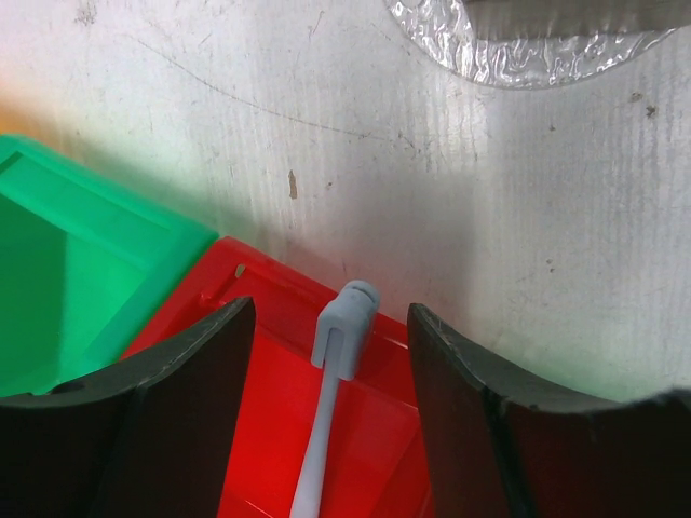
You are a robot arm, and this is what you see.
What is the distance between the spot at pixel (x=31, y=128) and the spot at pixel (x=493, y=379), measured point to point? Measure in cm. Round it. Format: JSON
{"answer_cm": 27}
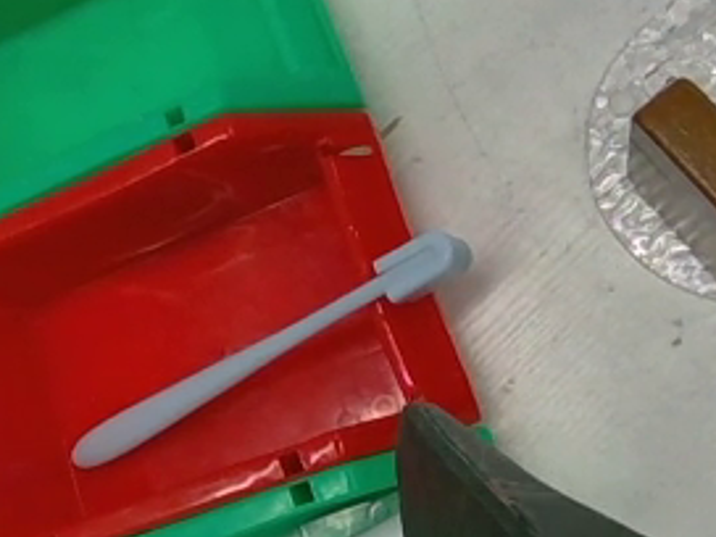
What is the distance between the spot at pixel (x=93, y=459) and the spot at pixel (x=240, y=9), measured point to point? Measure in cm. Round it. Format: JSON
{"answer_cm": 19}
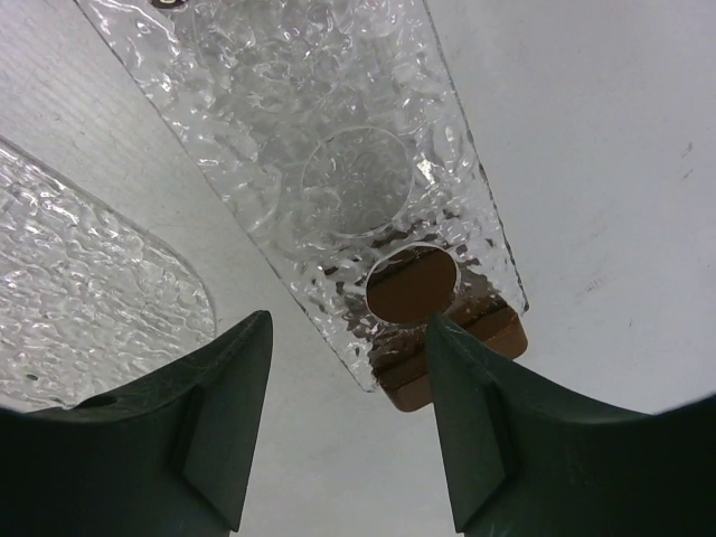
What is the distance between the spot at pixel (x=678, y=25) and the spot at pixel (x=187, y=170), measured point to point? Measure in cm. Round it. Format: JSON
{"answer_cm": 23}
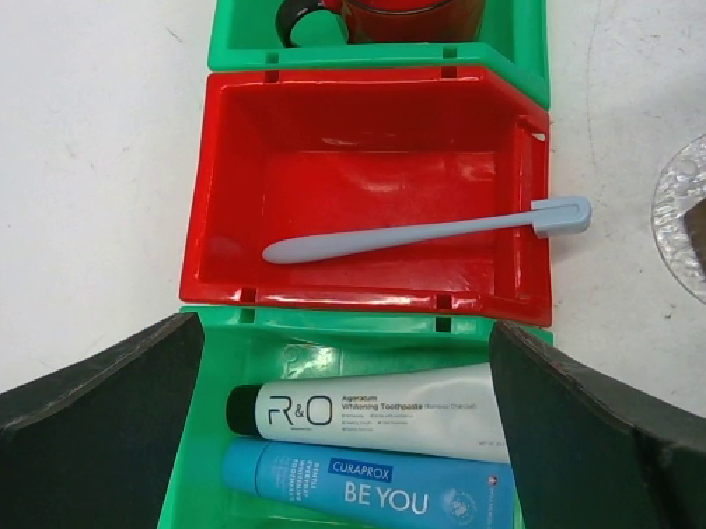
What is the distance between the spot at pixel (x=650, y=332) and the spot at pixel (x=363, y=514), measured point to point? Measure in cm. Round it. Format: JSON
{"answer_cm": 18}
